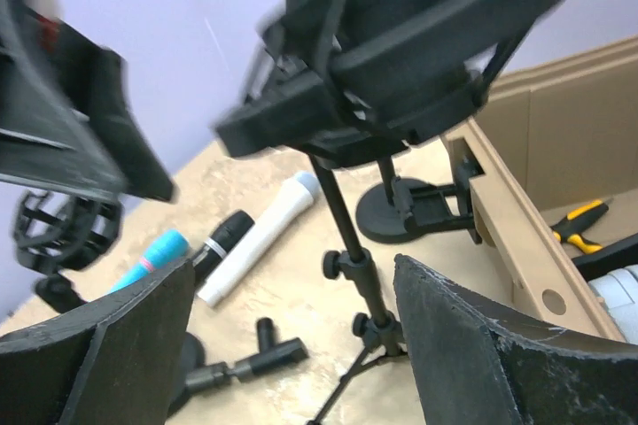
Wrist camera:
Is the gap between the fingertips and the tripod stand located at (375, 328) smaller than 500 mm? (yes/no) yes
Do you know how far the fingertips are from the microphone located at (297, 197)? No need to be exact. Answer in a sentence. That's about 402 mm.
